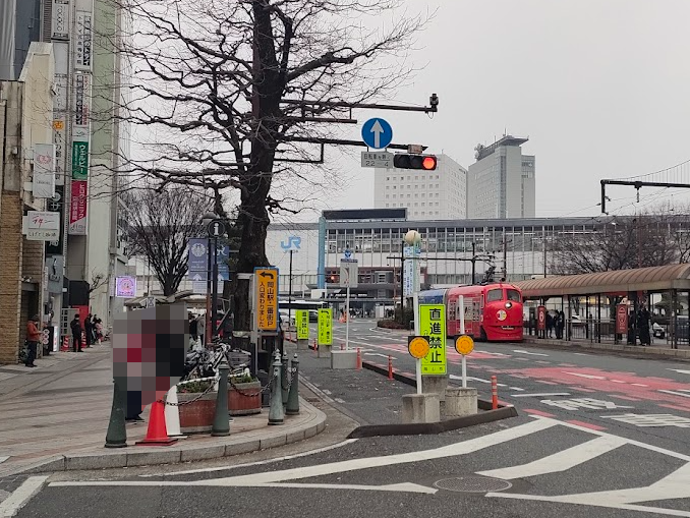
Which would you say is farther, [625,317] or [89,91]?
[89,91]

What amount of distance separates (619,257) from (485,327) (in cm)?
2443

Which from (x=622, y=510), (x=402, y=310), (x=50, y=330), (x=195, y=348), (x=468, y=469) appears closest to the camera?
(x=622, y=510)

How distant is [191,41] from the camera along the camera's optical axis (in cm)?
1721

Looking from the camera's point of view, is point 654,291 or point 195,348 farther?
point 654,291

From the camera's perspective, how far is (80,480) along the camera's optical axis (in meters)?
9.03

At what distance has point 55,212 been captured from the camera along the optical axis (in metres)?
35.7

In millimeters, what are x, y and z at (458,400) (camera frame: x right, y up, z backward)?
(1803, -2238, -13522)

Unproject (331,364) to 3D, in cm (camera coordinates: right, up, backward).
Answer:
(-41, -342, -2799)

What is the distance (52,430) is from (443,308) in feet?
20.1

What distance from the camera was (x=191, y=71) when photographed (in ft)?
56.7

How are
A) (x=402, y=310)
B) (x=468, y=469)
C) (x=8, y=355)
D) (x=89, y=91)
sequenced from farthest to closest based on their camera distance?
(x=402, y=310), (x=89, y=91), (x=8, y=355), (x=468, y=469)

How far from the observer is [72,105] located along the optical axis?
46488 mm

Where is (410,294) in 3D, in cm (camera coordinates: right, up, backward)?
(604, -325, -7830)

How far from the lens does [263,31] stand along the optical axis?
57.1ft

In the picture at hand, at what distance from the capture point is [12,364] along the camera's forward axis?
31.1 meters

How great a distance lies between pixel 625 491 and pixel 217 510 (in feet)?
12.4

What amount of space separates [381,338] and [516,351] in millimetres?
18158

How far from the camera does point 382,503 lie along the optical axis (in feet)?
25.2

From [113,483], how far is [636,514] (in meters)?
5.07

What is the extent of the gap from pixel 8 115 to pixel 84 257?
2668 cm

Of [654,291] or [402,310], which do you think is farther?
[402,310]

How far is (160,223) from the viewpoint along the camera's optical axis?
179 feet
